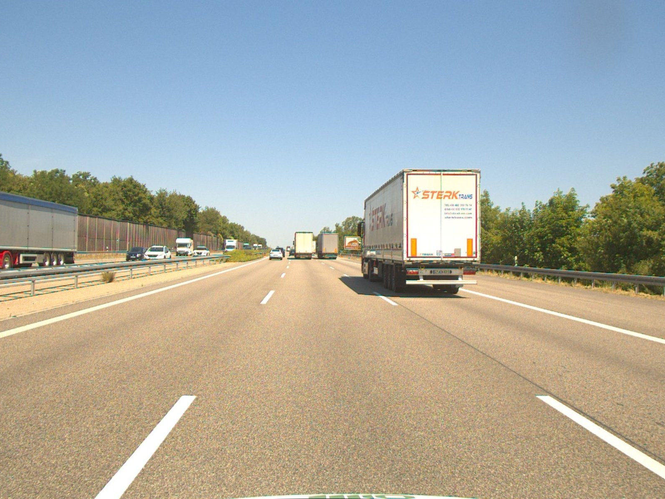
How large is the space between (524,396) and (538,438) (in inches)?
68.4

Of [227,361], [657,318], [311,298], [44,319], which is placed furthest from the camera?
[311,298]

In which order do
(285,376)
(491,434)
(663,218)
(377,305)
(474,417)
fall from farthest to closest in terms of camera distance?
(663,218) → (377,305) → (285,376) → (474,417) → (491,434)

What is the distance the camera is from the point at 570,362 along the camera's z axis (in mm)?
9380

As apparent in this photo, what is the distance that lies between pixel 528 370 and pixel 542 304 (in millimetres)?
11631

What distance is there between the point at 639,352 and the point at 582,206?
41083 millimetres

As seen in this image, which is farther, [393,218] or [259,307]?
[393,218]

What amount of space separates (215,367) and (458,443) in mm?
4114

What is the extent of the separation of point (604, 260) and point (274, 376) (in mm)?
30957

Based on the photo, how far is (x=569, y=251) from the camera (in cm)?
4489

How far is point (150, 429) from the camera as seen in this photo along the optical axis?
18.5ft

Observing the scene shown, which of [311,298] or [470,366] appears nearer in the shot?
[470,366]

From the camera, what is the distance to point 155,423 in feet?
19.4

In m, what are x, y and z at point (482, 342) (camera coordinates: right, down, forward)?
(2.50, 1.48, 11.24)

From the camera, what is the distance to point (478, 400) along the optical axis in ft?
22.8

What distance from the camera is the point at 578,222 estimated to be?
45.9m

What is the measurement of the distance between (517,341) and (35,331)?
8.53 meters

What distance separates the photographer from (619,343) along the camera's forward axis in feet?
37.5

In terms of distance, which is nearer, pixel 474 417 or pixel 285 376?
pixel 474 417

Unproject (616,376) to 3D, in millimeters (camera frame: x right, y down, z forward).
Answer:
(3511, 1501, 8348)

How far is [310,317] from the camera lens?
15146mm

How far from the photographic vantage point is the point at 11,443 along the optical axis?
5.25 m

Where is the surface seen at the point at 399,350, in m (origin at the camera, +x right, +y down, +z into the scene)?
(1.03, 1.47, 10.31)
